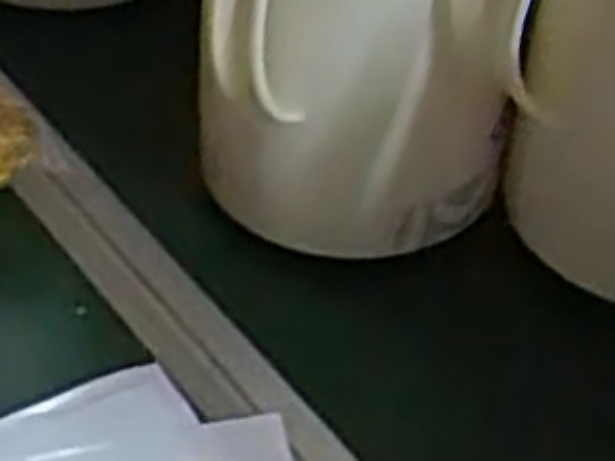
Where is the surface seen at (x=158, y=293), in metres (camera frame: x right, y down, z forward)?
(-0.072, 0.030, 0.667)

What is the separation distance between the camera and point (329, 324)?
0.787 m

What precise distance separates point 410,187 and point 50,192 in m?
0.185

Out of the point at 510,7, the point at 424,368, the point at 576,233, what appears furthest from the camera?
the point at 424,368

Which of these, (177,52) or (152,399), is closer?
(152,399)

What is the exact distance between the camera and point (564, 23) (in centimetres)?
60.0

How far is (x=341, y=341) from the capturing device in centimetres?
78.8

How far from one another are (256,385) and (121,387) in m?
0.061

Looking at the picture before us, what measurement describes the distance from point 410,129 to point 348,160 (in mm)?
39

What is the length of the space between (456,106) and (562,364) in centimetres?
16.1

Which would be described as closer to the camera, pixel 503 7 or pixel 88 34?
pixel 503 7

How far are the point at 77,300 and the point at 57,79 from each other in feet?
0.681

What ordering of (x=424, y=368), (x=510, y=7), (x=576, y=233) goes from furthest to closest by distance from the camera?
(x=424, y=368) → (x=576, y=233) → (x=510, y=7)

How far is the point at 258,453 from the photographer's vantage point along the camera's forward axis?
598mm

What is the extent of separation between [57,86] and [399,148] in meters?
0.276

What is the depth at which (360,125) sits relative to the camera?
0.629 m

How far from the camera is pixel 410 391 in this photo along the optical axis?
778mm

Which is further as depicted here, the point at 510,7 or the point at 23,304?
the point at 23,304

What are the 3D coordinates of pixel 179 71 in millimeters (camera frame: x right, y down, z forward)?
(-78, -96, 825)

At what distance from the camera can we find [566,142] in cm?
63.9

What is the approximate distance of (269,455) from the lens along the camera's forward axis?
597mm

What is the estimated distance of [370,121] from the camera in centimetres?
62.7

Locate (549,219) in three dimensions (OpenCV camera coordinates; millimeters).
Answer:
(118, -5, 661)
